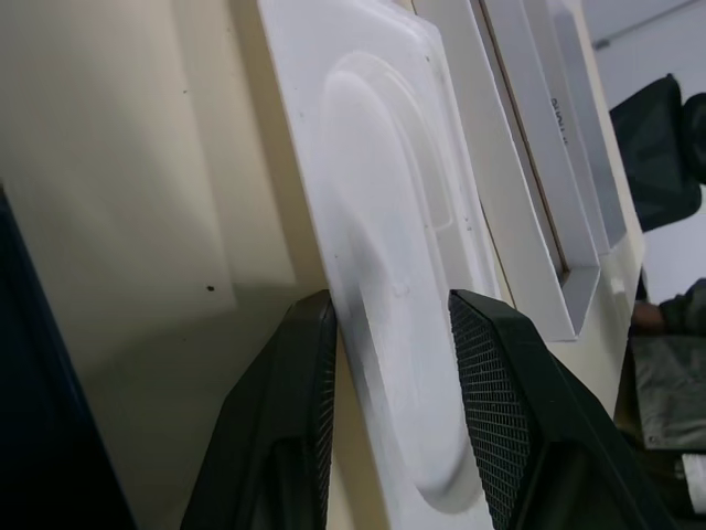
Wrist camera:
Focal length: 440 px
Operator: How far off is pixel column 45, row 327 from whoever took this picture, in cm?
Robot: 6.7 centimeters
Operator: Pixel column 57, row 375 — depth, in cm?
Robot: 6.7 centimeters
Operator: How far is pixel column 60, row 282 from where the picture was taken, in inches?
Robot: 2.7 inches
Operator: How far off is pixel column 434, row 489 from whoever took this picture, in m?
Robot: 0.128 meters
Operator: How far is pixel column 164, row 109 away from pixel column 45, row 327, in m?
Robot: 0.048 meters
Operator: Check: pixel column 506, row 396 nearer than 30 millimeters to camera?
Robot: No
